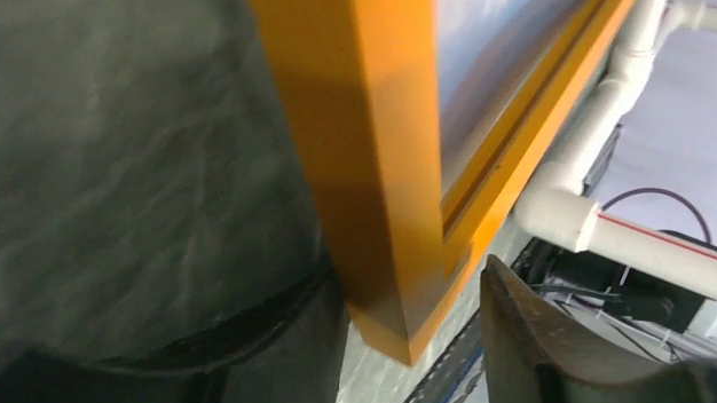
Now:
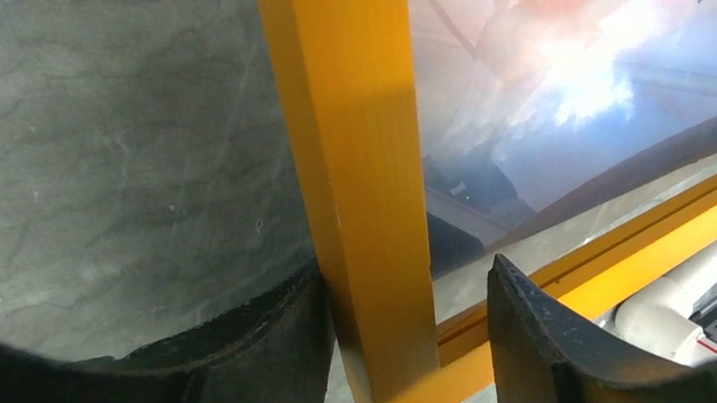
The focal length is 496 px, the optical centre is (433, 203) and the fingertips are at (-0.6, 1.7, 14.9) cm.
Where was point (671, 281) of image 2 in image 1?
[560, 164]
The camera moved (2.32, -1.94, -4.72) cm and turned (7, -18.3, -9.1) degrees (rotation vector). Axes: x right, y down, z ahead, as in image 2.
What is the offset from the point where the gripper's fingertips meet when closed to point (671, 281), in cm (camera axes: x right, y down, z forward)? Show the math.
Match in image 1: (560, 164)
Lens distortion: small
Corrected for the turn = (560, 164) rotated by (-7, 18.3, 9.1) degrees = (751, 261)
Parallax in x = 751 - 671 = 80 px
Pixels from centre = 751 - 433 = 318 px
Depth = (focal length * move right - pixels from centre * move ahead) / parallax = (496 * 2.32 - 318 * (-4.72)) / 80 = (1150.72 - (-1500.96)) / 80 = 2651.68 / 80 = 33.1 cm
Right of the camera = (x - centre x) * depth / focal length = (671 - 433) * 33.1 / 496 = 15.9 cm
Down from the camera = (y - centre y) * depth / focal length = (281 - 203) * 33.1 / 496 = 5.2 cm
From the fingertips = (right, down, depth) - fingertips = (15.9, 5.2, 33.1) - (-0.6, 1.7, 14.9) = (16.5, 3.5, 18.2) cm
Would the fingertips close on that exact spot? no
